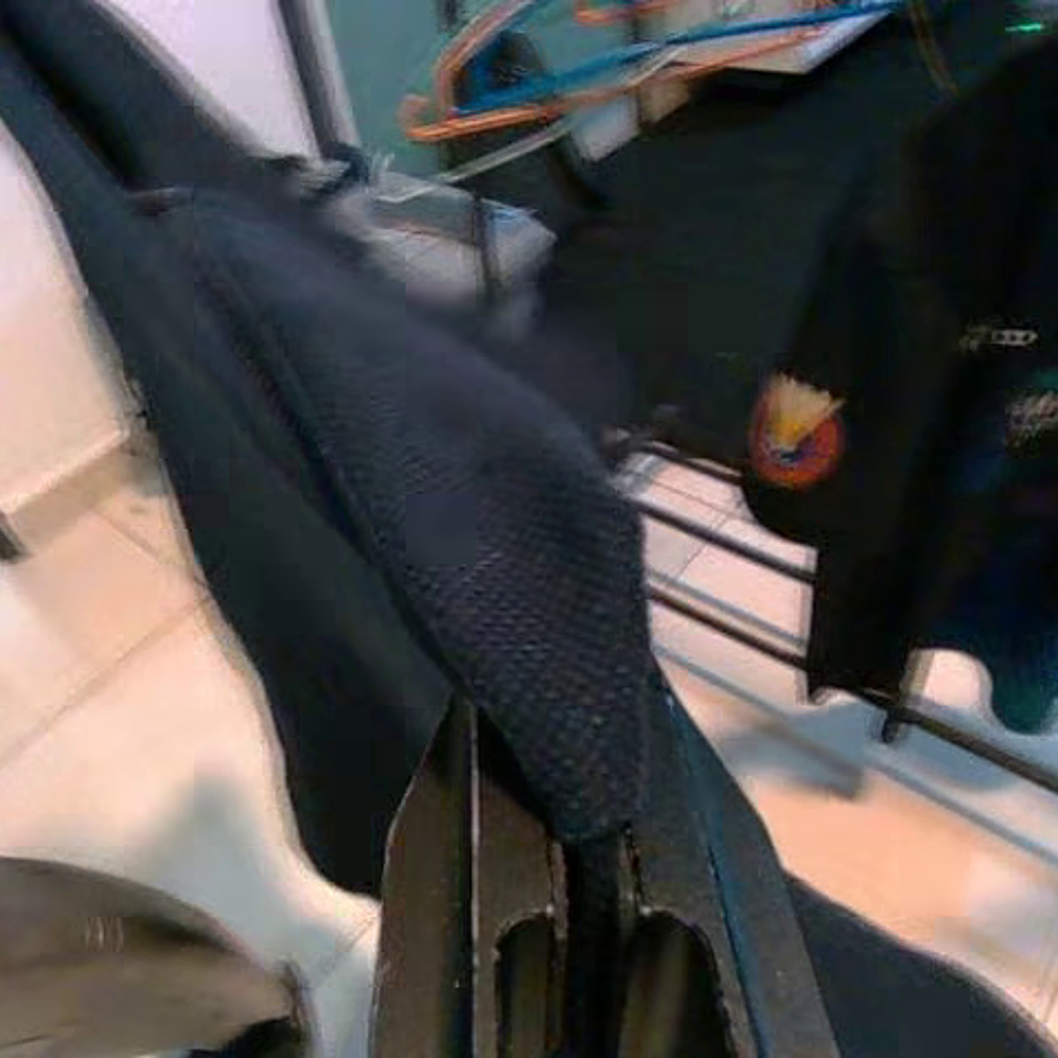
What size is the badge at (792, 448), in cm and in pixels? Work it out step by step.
True size ≈ 6.8 cm
Edge pixels: (780, 486), (813, 388)
Size in the image = √((813 - 780)² + (486 - 388)²) = 103 px
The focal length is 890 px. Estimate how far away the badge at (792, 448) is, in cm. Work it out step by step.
Distance from the camera = focal length · true size / size in the image = 890 · 6.8 / 103 = 58.8 cm
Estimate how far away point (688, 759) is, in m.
0.074
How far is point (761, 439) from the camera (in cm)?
57.5
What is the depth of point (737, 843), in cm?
7.1
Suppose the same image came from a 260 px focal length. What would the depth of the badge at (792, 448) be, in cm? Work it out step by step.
Distance from the camera = focal length · true size / size in the image = 260 · 6.8 / 103 = 17.2 cm
